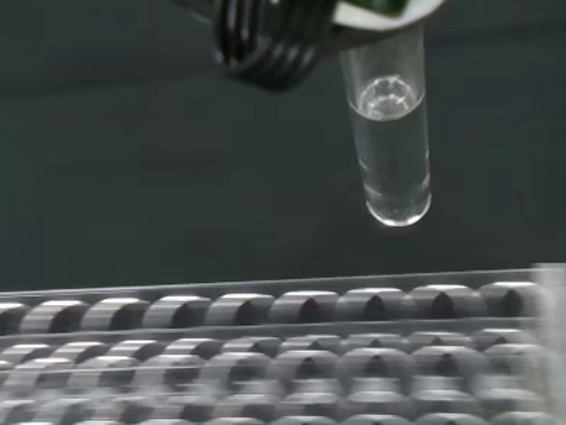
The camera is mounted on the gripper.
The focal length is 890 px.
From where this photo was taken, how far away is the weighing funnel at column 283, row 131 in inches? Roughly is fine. not visible
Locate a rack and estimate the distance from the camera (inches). column 231, row 411, 15 in
